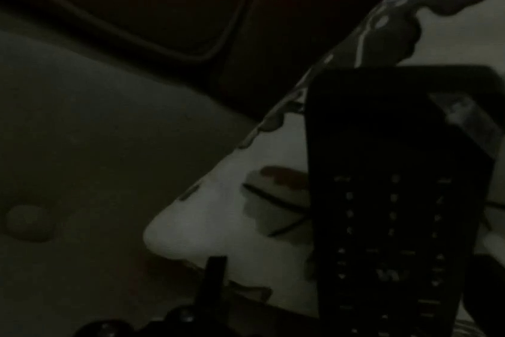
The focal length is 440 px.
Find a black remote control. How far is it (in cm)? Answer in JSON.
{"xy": [405, 121], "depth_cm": 12.4}
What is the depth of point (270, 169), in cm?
18.3
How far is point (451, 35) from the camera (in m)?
0.189
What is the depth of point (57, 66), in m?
0.257
